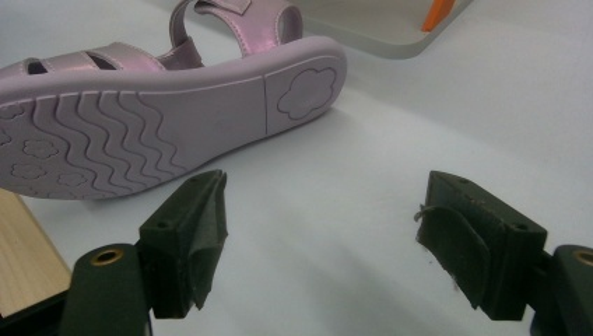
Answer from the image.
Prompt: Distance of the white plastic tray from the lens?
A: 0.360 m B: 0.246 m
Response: B

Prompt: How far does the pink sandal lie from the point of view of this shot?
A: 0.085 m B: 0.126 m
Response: B

